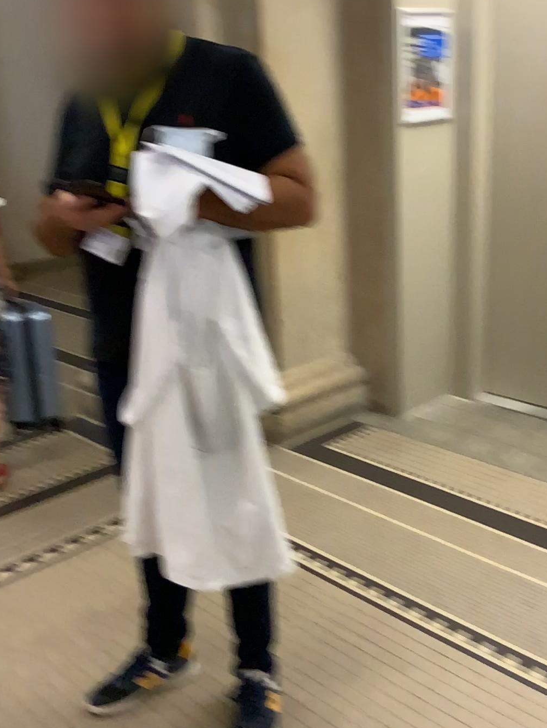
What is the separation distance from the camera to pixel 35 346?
140 inches

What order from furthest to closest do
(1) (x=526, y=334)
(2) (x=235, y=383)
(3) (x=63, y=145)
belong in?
(1) (x=526, y=334) → (3) (x=63, y=145) → (2) (x=235, y=383)

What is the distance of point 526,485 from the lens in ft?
10.7

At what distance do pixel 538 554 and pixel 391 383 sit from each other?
4.47ft

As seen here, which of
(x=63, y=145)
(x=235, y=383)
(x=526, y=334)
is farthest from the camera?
(x=526, y=334)

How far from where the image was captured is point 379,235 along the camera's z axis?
379cm

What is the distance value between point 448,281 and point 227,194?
2.50 m

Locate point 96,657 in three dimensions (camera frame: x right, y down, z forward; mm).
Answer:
(-484, 803, 2440)

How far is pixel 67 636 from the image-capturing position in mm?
2532

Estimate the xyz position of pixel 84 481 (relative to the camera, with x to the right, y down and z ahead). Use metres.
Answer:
(-0.75, 0.46, 3.52)

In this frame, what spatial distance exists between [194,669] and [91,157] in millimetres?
1326

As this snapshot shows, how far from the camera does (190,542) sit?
5.73 ft

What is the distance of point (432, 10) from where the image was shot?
3.61 m

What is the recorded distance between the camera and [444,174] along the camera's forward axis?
3.81 metres

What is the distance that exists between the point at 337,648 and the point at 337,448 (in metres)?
1.40

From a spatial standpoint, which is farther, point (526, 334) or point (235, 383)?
point (526, 334)

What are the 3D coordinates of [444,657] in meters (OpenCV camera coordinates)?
(0.46, 0.78, 2.34)

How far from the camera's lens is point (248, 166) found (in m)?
1.78

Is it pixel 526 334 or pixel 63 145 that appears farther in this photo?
pixel 526 334

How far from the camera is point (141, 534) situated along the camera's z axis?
182cm

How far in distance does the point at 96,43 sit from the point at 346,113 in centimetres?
213

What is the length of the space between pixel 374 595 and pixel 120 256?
4.56 feet
